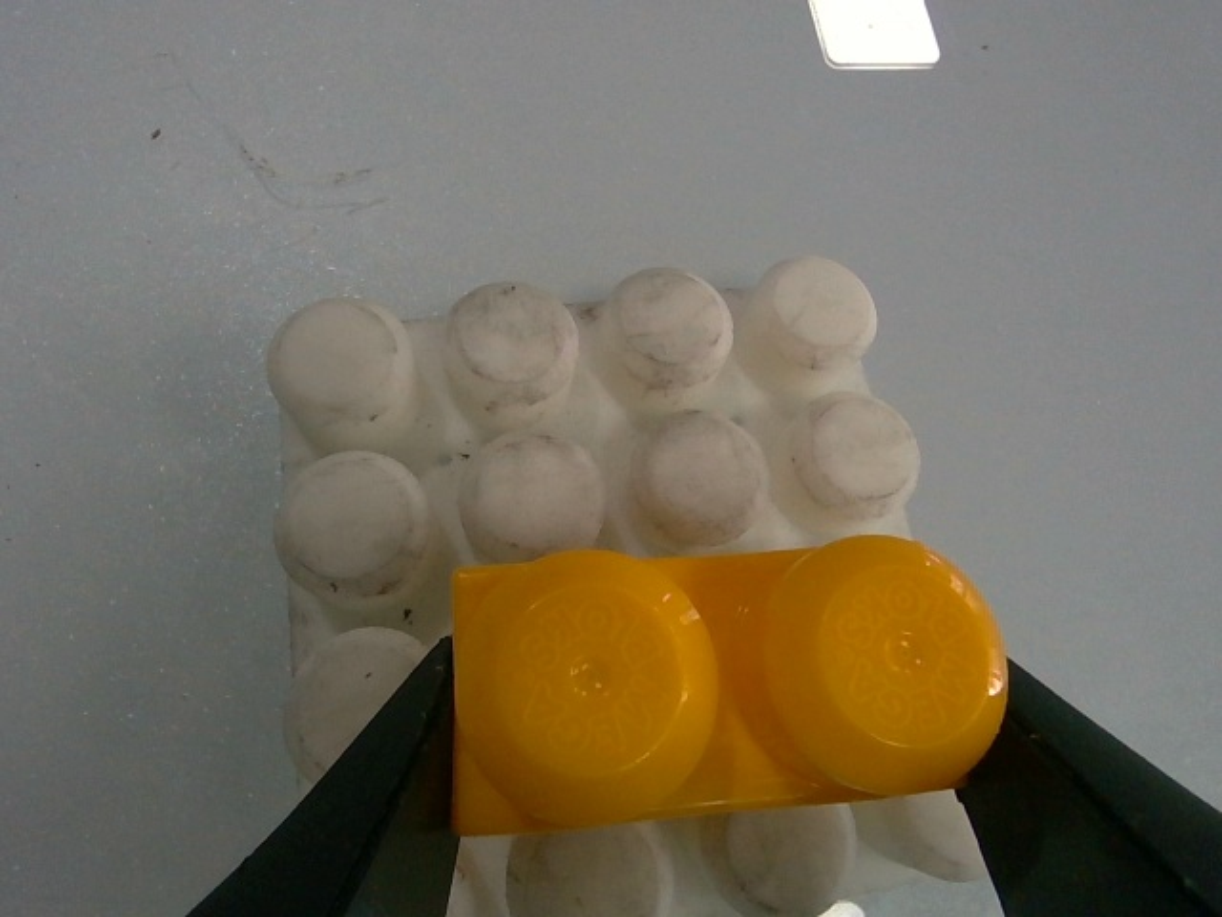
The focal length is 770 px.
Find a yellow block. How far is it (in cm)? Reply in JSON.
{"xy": [631, 688], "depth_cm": 7.2}
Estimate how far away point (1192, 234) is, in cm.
20.4
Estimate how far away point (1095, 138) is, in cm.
21.2
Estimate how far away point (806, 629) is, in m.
0.077
